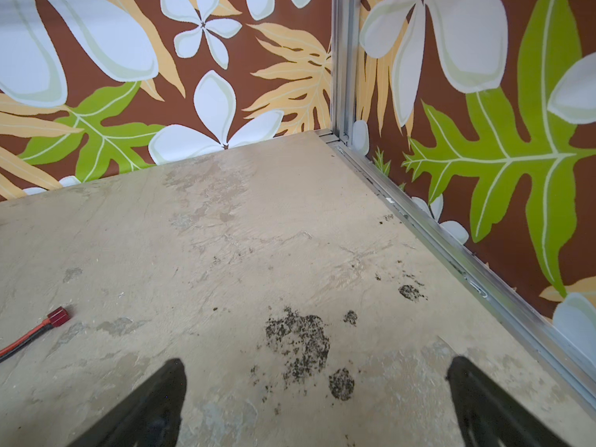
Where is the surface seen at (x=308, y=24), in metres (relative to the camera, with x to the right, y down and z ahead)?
(0.017, -0.291, 0.413)

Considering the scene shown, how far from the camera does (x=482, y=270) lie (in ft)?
0.944

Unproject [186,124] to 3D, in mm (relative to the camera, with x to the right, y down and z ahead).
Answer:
(-178, -149, 439)

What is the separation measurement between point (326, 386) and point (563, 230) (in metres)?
0.228

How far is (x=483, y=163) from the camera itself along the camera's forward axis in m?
0.263

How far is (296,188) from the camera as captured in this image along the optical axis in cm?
35.4

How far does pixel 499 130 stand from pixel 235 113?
14.83 inches

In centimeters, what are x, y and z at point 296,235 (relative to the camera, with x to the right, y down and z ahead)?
(-0.1, 1.2, 29.2)

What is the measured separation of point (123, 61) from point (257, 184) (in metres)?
0.234

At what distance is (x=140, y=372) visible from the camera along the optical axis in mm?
205

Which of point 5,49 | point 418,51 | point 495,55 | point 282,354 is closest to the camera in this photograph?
point 282,354

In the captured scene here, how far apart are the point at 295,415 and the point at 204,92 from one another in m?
0.420

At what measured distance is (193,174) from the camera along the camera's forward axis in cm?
39.6

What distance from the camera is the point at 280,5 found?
1.272 ft

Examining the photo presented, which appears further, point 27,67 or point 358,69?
point 358,69

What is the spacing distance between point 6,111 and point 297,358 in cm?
46.5

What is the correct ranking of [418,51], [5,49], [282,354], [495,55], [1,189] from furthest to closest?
1. [1,189]
2. [5,49]
3. [418,51]
4. [495,55]
5. [282,354]

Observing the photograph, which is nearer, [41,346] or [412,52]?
[41,346]

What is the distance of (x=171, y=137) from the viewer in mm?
444

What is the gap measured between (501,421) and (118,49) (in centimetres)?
48.7

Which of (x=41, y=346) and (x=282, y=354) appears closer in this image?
(x=282, y=354)

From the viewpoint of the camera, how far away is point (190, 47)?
1.259ft

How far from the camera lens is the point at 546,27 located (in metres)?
0.184
